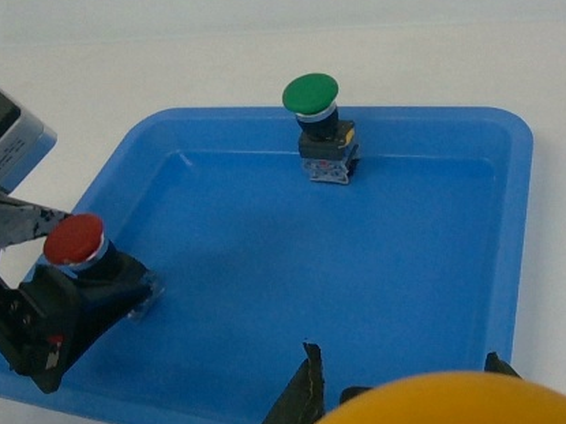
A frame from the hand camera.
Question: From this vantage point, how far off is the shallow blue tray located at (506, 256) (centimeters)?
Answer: 28.8 cm

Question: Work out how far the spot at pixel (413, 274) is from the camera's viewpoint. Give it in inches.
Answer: 13.1 in

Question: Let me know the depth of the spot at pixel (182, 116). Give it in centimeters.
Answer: 47.9 cm

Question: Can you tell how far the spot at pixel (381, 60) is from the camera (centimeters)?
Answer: 50.6 cm

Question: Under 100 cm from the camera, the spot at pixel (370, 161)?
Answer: yes

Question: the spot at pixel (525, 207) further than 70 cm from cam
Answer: no

